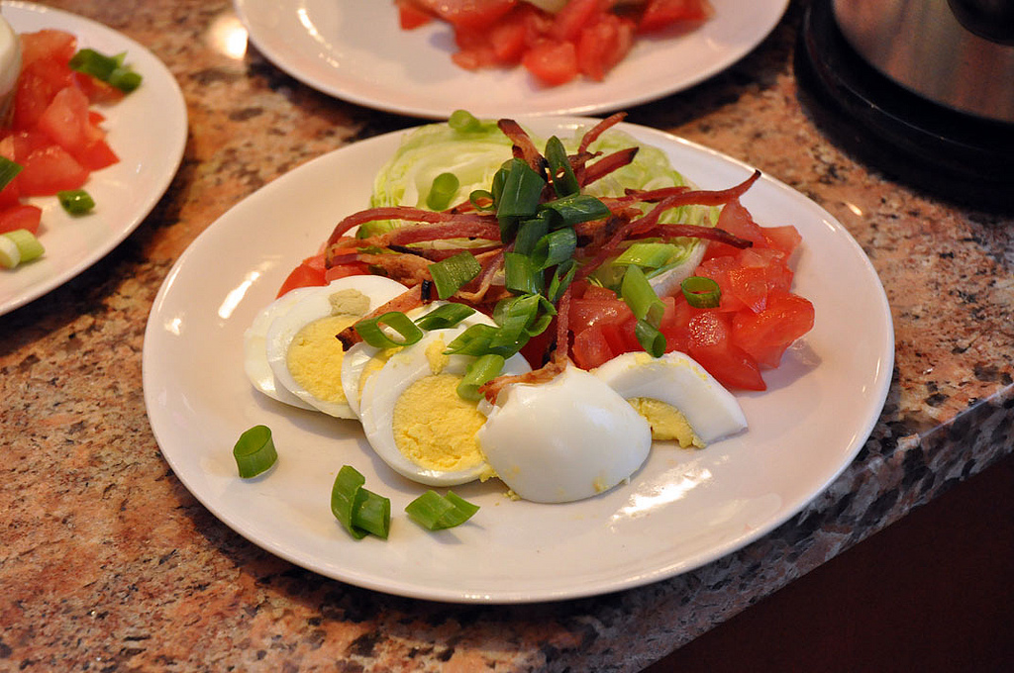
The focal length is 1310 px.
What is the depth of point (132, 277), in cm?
58.2
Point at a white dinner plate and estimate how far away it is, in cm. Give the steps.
Position in the image: (503, 528)
Edge pixels: (149, 396), (868, 427)
Apparent span = sqrt((868 - 149)**2 + (427 - 396)**2) = 720 px
Actual span ~ 25.3 cm
Distance from the camera = focal length * actual span / apparent span = 1310 * 25.3 / 720 = 46.0 cm
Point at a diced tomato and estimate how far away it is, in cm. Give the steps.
Position in the image: (772, 328)
Edge pixels: (742, 347), (809, 302)
Apparent span = sqrt((809 - 742)**2 + (347 - 302)**2) = 81 px
Actual span ~ 3.0 cm
Distance from the camera = focal length * actual span / apparent span = 1310 * 3.0 / 81 = 48.5 cm
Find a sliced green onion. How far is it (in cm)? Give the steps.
Position in the image: (440, 510)
Edge pixels: (405, 510), (477, 510)
Apparent span = 477 - 405 = 72 px
Actual span ~ 2.4 cm
Distance from the camera = focal length * actual span / apparent span = 1310 * 2.4 / 72 = 43.7 cm
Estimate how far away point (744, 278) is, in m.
0.48
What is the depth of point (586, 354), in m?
0.48
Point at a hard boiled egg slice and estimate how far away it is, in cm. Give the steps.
Position in the image: (562, 437)
Edge pixels: (479, 439), (650, 435)
Apparent span = sqrt((650 - 479)**2 + (439 - 435)**2) = 171 px
Actual span ~ 5.7 cm
Distance from the camera = focal length * actual span / apparent span = 1310 * 5.7 / 171 = 43.7 cm
